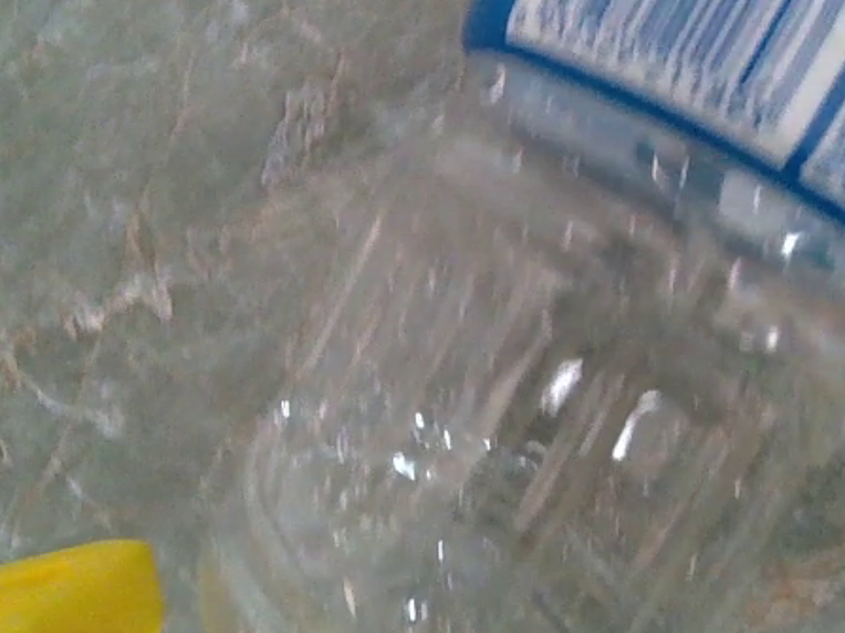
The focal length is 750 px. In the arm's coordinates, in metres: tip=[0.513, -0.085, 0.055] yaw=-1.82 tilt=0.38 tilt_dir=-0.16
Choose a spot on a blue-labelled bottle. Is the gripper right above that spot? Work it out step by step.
Blue-labelled bottle: pixel (774, 53)
Where the gripper would land: (530, 463)
Gap right in the image ≈ 0.022 m
Gap up in the image ≈ 0.055 m
Image right, in the arm's axes = (cos(yaw), sin(yaw)) = (cos(-1.82), sin(-1.82)) = (-0.247, -0.969)
Image up, in the arm's axes = (-sin(yaw), cos(yaw)) = (0.969, -0.247)
Move = gap right × image right + gap up × image up = 0.022 × (-0.247, -0.969) + 0.055 × (0.969, -0.247) = (0.048, -0.035) m
Goal = tip + move = (0.513, -0.085) + (0.048, -0.035) = (0.561, -0.120) m
Length of the move = √(0.048² + (-0.035)²) = 0.059 m
Lined up (within 0.02 m)? 0.059 ≥ 0.02, so no
